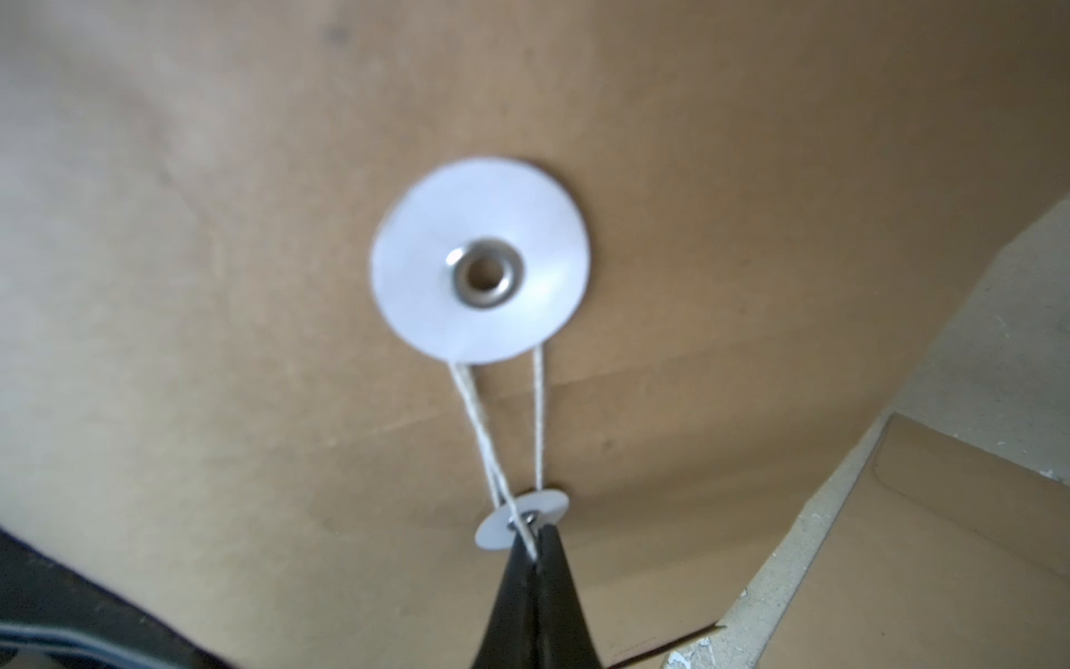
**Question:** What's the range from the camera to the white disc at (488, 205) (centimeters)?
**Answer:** 4.8

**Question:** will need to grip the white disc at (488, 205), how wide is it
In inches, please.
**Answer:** 1.2

